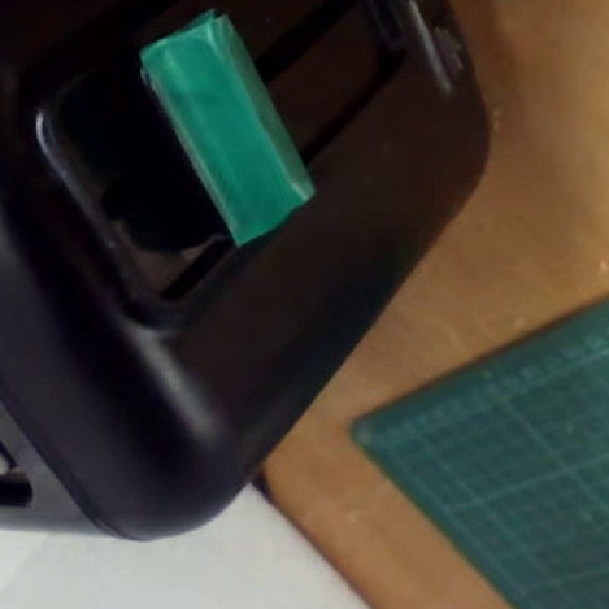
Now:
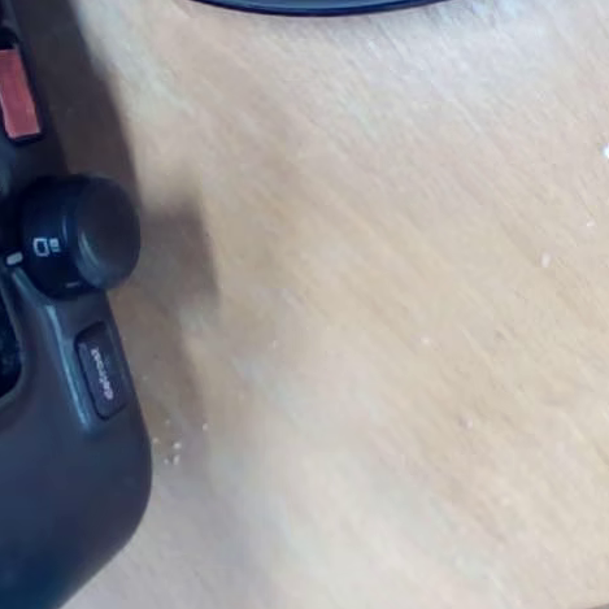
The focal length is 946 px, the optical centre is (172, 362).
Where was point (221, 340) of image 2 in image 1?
[532, 10]
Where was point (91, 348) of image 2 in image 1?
[443, 30]
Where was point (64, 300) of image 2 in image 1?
out of view
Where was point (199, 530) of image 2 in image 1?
[520, 180]
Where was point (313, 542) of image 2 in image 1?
out of view
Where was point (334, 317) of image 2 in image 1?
out of view
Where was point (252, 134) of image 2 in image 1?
out of view
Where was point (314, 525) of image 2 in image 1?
out of view
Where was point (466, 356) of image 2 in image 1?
out of view
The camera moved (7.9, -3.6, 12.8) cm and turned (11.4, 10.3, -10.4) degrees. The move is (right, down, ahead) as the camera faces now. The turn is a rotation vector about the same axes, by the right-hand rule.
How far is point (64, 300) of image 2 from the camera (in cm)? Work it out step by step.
In image 1: out of view, so can't triangulate
Depth ≈ 29.6 cm
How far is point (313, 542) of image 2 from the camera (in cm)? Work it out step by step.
In image 1: out of view, so can't triangulate
Depth ≈ 35.5 cm
